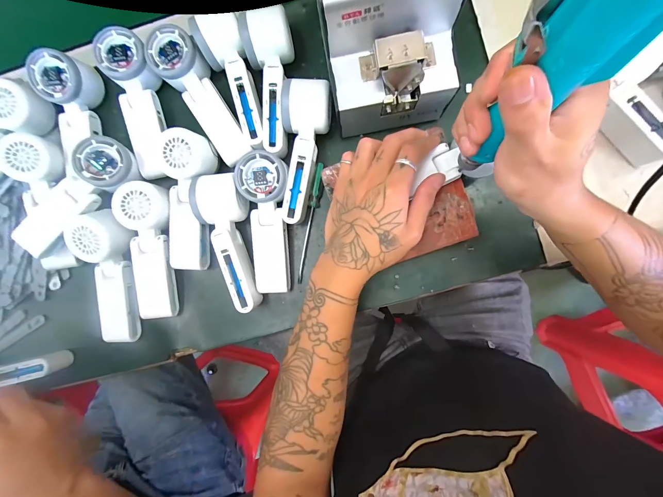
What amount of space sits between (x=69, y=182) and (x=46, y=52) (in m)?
0.156

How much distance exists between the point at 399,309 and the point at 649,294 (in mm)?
401

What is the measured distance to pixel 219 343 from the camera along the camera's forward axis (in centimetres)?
38.9

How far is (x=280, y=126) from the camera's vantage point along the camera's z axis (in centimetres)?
35.5

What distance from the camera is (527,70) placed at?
154 mm

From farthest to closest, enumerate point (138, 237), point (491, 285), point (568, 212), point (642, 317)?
point (491, 285)
point (138, 237)
point (642, 317)
point (568, 212)

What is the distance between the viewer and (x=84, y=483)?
1.012 ft

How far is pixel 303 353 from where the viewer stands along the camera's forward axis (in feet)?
1.018

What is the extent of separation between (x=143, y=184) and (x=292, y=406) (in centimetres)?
29.9

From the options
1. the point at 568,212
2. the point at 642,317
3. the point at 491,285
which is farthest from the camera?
the point at 491,285

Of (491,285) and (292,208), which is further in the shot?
(491,285)

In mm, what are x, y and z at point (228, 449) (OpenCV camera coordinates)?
(-189, 368, 551)

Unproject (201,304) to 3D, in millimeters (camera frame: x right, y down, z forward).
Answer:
(-173, 74, 399)

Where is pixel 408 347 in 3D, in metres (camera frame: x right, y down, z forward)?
(0.128, 0.164, 0.498)

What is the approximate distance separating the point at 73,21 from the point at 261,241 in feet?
4.401

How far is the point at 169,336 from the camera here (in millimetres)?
394

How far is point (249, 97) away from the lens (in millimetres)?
353

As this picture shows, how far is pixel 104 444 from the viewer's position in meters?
0.538

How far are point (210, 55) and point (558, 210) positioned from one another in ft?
1.293

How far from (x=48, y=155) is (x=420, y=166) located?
0.443m

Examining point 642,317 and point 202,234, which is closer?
point 642,317

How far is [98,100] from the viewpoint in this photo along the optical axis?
1.344ft
